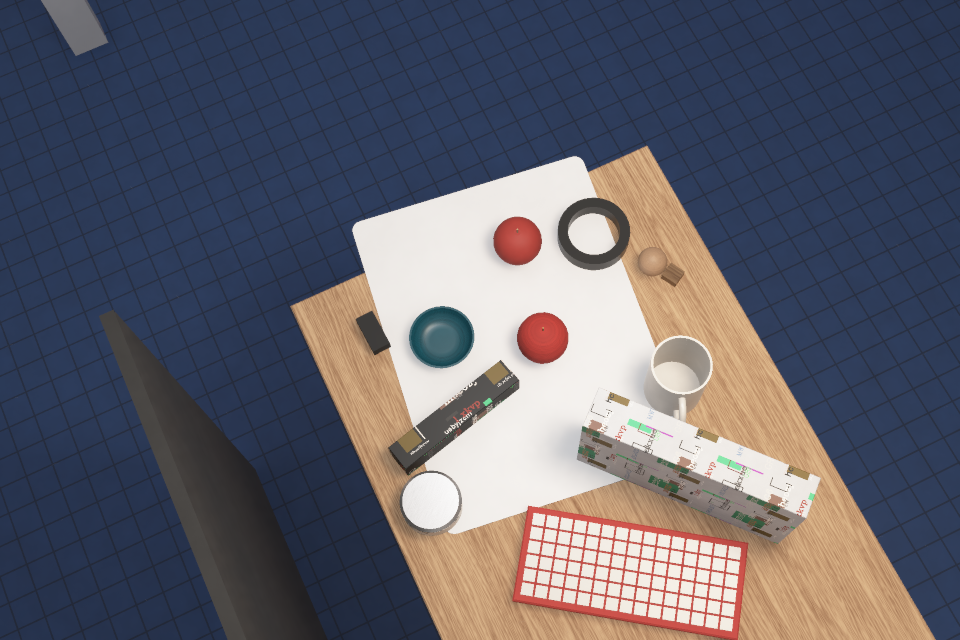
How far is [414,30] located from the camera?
286.5cm

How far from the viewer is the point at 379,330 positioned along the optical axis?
6.042 feet

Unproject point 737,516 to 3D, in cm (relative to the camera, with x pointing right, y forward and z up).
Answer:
(34.0, 169.7, -26.0)

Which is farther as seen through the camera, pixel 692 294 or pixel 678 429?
pixel 692 294

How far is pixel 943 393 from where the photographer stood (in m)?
2.551

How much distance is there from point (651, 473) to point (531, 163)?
3.929 feet

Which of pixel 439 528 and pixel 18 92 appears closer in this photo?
pixel 439 528

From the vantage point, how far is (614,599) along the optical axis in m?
1.707

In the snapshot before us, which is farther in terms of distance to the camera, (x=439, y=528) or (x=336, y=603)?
(x=336, y=603)

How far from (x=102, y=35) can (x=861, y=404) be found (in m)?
1.808

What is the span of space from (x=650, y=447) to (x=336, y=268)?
122.6 centimetres

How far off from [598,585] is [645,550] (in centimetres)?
7.9

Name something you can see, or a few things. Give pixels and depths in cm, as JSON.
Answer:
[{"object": "block", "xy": [672, 274], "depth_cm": 186.4}]

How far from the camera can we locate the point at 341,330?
1.866m

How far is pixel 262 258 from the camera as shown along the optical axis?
8.838 ft

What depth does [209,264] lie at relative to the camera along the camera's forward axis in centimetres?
269.3

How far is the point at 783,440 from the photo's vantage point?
5.876ft

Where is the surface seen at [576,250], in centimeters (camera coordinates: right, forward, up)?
(14.0, 186.6, 10.1)
